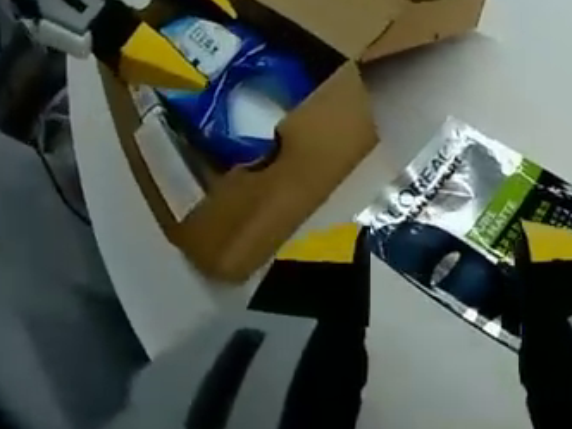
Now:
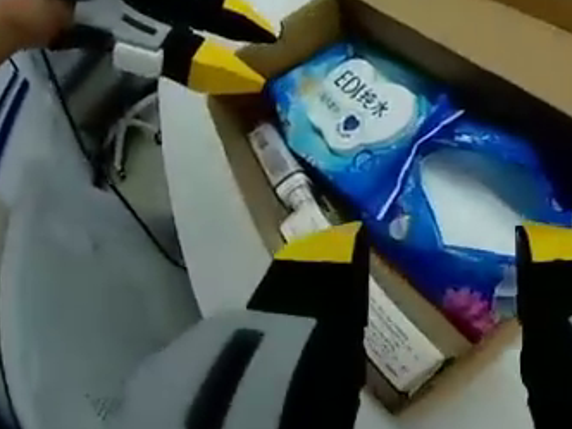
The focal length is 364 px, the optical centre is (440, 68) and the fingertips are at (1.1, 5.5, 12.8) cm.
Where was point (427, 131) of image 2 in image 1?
[236, 60]
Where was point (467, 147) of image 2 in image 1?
[262, 69]
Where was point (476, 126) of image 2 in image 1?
[271, 54]
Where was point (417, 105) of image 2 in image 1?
[239, 45]
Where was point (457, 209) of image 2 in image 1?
[248, 112]
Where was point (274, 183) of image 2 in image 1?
[141, 114]
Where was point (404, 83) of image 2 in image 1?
[233, 30]
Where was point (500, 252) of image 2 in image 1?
[266, 137]
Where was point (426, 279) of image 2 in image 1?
[222, 163]
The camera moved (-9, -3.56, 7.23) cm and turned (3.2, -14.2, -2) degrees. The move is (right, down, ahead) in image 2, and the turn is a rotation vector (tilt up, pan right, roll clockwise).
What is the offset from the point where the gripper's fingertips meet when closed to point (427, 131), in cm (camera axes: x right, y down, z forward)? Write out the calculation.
In image 1: (236, 60)
Lens distortion: too large to triangulate
Depth by eye ~ 23.0 cm
Right of the camera = (x - centre x) * depth / focal length = (427 - 440) * 23.0 / 364 = -0.8 cm
Down from the camera = (y - centre y) * depth / focal length = (131 - 68) * 23.0 / 364 = 4.0 cm
From the fingertips = (right, down, depth) - fingertips = (-0.8, 4.0, 23.0) - (1.1, 5.5, 12.8) = (-1.9, -1.5, 10.2) cm
Between the fingers? no
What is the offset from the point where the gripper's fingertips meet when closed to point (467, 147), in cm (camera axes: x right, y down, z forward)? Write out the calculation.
In image 1: (262, 69)
Lens distortion: too large to triangulate
Depth by eye ~ 22.0 cm
Right of the camera = (x - centre x) * depth / focal length = (467 - 440) * 22.0 / 364 = 1.6 cm
Down from the camera = (y - centre y) * depth / focal length = (147 - 68) * 22.0 / 364 = 4.8 cm
From the fingertips = (right, down, depth) - fingertips = (1.6, 4.8, 22.0) - (1.1, 5.5, 12.8) = (0.5, -0.7, 9.2) cm
Between the fingers? no
